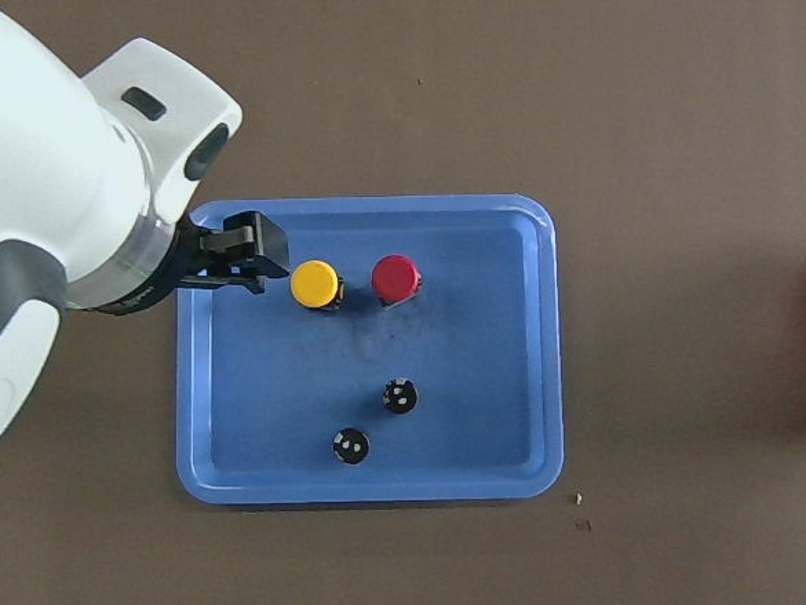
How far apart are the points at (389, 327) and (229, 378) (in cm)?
15.1
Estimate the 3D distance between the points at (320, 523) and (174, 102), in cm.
49.9
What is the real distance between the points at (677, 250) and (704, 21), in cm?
22.0
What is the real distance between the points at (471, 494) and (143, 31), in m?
0.52
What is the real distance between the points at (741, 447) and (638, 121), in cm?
31.0
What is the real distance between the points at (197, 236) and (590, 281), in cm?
44.5
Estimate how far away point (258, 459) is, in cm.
83.9
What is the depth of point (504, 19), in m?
0.89
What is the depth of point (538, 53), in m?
0.88
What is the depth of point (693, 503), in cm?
83.9
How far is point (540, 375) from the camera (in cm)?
82.6
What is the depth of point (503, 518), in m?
0.84
